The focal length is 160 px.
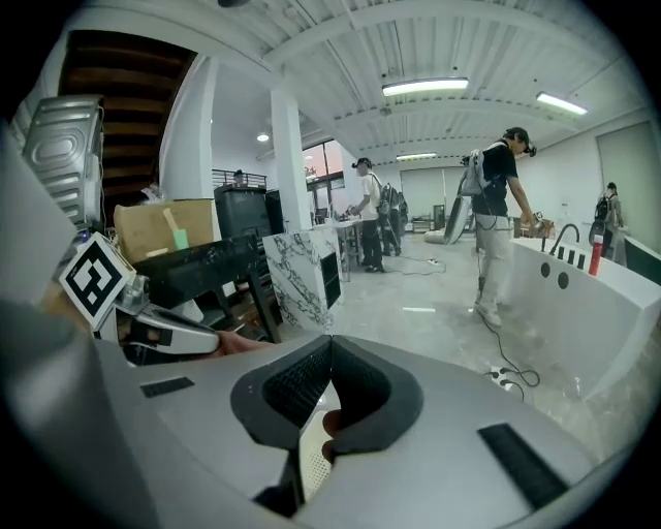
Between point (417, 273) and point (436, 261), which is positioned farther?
point (436, 261)

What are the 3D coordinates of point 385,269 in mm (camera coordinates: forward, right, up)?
(2465, 904, -208)

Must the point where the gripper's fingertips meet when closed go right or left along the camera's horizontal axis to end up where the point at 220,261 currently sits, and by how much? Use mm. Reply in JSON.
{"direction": "left", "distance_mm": 373}

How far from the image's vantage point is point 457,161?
147.12 inches

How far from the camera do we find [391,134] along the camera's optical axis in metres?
3.244

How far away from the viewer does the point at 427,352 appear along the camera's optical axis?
83.8cm

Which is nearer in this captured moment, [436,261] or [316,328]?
[316,328]

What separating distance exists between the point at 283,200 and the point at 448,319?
1.971 metres

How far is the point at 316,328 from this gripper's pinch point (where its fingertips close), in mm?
1256

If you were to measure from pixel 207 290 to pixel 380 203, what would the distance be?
2210 millimetres

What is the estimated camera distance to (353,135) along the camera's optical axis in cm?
333.8

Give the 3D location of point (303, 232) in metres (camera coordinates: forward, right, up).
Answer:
(1.035, -0.183, 0.158)

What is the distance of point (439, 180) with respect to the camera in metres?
4.166

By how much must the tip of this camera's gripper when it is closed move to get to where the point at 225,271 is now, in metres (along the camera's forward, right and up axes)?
(0.389, -0.366, 0.000)

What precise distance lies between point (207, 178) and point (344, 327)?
162.0 cm

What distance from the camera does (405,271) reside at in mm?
2250

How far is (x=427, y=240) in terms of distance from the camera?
396.3 cm

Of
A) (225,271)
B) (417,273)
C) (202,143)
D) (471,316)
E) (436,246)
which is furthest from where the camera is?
(436,246)

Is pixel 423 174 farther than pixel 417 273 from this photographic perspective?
Yes

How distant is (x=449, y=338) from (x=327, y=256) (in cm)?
112.2

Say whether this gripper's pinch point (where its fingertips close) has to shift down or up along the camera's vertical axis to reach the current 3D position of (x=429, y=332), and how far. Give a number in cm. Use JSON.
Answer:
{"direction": "down", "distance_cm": 52.7}

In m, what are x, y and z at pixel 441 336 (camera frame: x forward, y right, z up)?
(0.933, 0.816, -0.588)

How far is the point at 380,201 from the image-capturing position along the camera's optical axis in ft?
6.926

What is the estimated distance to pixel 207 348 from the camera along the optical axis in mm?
138

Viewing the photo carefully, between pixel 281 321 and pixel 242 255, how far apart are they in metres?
1.100

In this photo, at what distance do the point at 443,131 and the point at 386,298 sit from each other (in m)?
4.320

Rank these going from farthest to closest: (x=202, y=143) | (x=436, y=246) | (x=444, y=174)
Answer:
1. (x=444, y=174)
2. (x=436, y=246)
3. (x=202, y=143)
